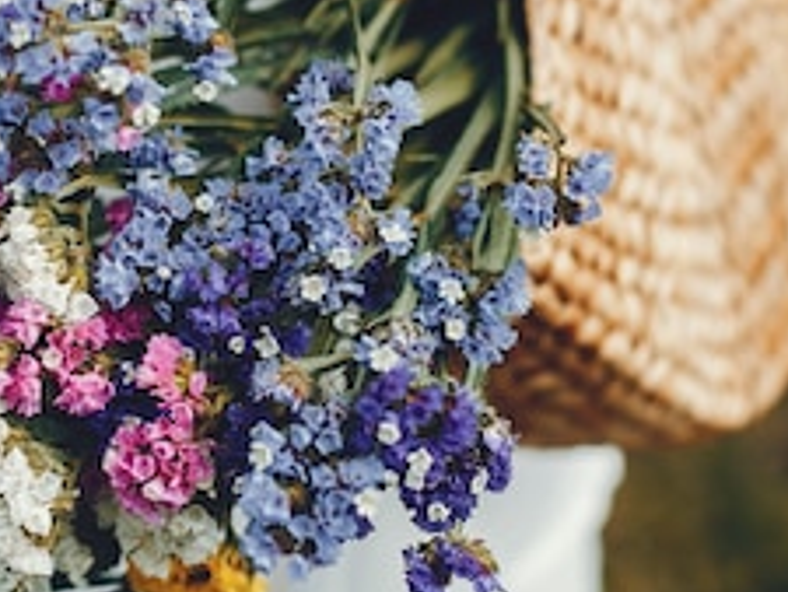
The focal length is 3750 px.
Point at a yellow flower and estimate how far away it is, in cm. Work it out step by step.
Pixel: (204, 590)
Opposite edges: (134, 590), (264, 586)
Apparent size = √((264 − 134)² + (590 − 586)²) = 130 px
True size ≈ 4.7 cm
Depth = focal length × true size / apparent size = 3750 × 4.7 / 130 = 135.6 cm
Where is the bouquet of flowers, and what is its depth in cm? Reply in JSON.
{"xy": [134, 250], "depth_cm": 131.4}
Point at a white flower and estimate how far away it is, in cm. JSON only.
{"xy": [15, 488], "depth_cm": 130.6}
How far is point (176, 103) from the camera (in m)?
1.361
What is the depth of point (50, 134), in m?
1.322
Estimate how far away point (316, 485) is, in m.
1.308
